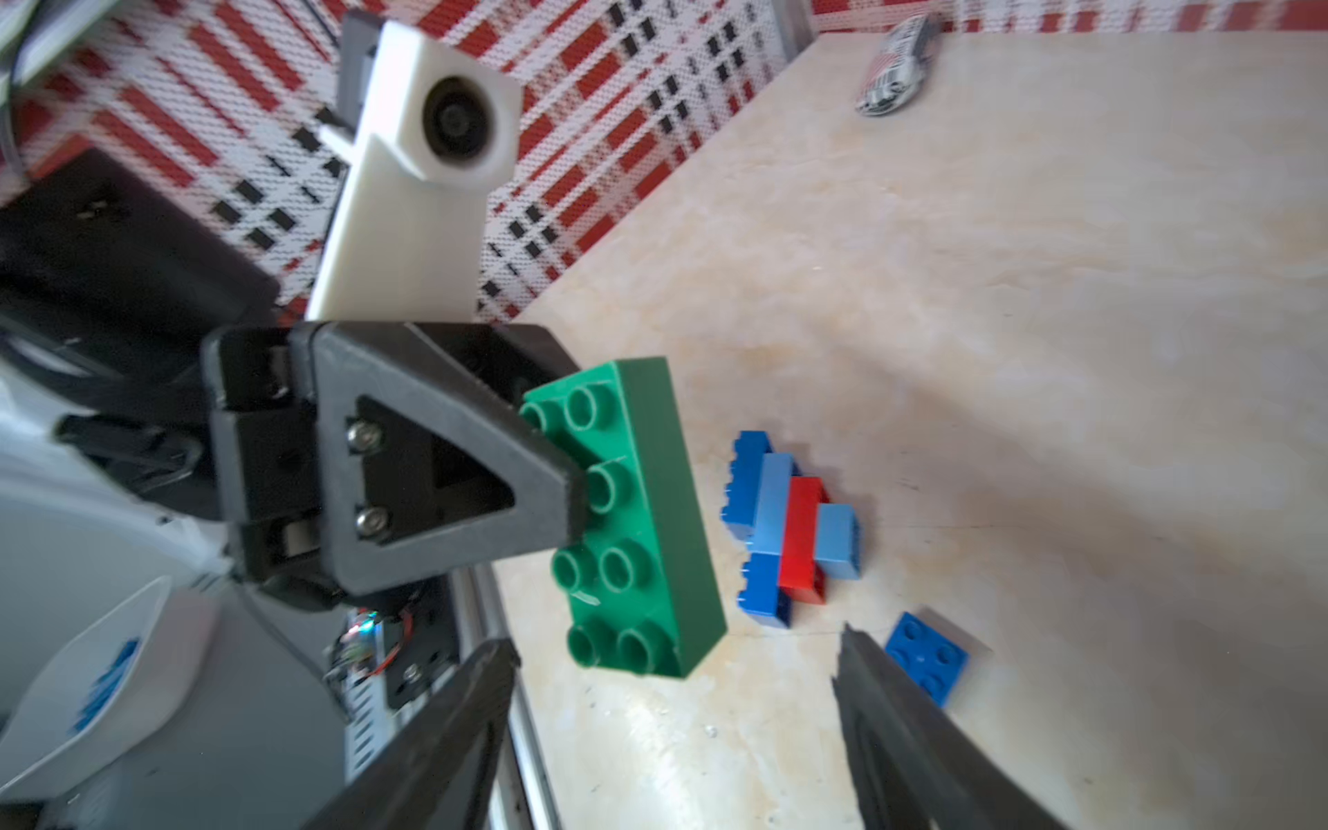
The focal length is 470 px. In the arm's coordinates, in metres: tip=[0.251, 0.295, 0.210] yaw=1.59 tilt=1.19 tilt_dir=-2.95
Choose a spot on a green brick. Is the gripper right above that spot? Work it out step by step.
Green brick: pixel (633, 577)
Going straight down, the gripper lands at: (678, 678)
Error right in the picture ≈ -0.003 m
Error up in the picture ≈ 0.015 m
Picture right, in the arm's axes = (cos(yaw), sin(yaw)) = (cos(1.59), sin(1.59)) = (-0.019, 1.000)
Picture up, in the arm's axes = (-sin(yaw), cos(yaw)) = (-1.000, -0.019)
Move = error right × picture right + error up × picture up = -0.003 × (-0.019, 1.000) + 0.015 × (-1.000, -0.019) = (-0.015, -0.003) m
Target = tip + move = (0.251, 0.295) + (-0.015, -0.003) = (0.236, 0.292) m
Distance to move = √((-0.015)² + (-0.003)²) = 0.015 m
Lined up (within 0.02 m)? 0.015 < 0.02, so yes
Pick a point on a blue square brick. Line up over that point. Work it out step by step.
Blue square brick: pixel (934, 661)
Going straight down, the gripper lands at: (678, 678)
Error right in the picture ≈ 0.061 m
Error up in the picture ≈ 0.036 m
Picture right, in the arm's axes = (cos(yaw), sin(yaw)) = (cos(1.59), sin(1.59)) = (-0.019, 1.000)
Picture up, in the arm's axes = (-sin(yaw), cos(yaw)) = (-1.000, -0.019)
Move = error right × picture right + error up × picture up = 0.061 × (-0.019, 1.000) + 0.036 × (-1.000, -0.019) = (-0.037, 0.060) m
Target = tip + move = (0.251, 0.295) + (-0.037, 0.060) = (0.214, 0.355) m
Distance to move = √((-0.037)² + 0.060²) = 0.070 m
Lined up before moving (within 0.02 m)? 0.070 ≥ 0.02, so no
